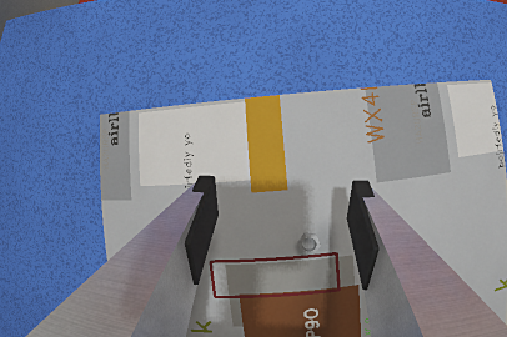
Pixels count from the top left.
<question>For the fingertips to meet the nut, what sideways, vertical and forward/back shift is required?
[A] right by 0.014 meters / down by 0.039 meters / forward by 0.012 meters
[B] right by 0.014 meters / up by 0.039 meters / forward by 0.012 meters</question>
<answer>[A] right by 0.014 meters / down by 0.039 meters / forward by 0.012 meters</answer>
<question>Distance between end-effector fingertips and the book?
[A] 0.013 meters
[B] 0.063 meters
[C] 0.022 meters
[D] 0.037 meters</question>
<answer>[D] 0.037 meters</answer>
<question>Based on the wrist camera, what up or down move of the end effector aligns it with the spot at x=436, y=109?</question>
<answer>up by 0.019 meters</answer>
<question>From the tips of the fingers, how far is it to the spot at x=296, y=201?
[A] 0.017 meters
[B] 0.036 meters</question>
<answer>[B] 0.036 meters</answer>
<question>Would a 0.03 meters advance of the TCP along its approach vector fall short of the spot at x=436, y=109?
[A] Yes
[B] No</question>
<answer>[A] Yes</answer>
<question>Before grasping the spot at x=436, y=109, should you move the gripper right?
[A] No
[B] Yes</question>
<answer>[B] Yes</answer>
